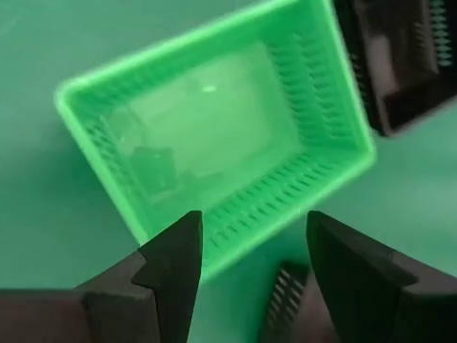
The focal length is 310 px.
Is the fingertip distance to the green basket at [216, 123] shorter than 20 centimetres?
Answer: yes
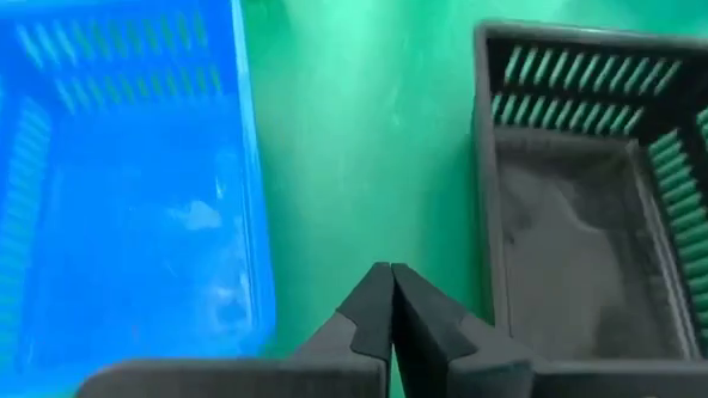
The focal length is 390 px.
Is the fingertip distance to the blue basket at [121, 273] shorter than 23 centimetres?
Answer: yes
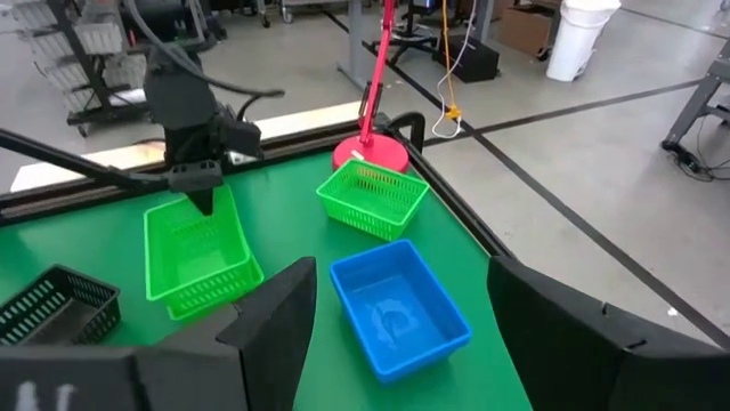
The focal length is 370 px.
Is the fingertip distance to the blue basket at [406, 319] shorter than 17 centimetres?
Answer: no
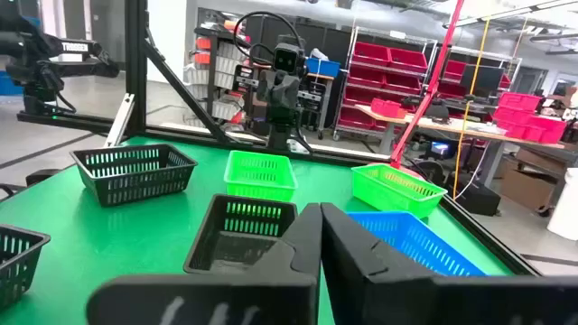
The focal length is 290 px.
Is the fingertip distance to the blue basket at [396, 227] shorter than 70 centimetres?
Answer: yes
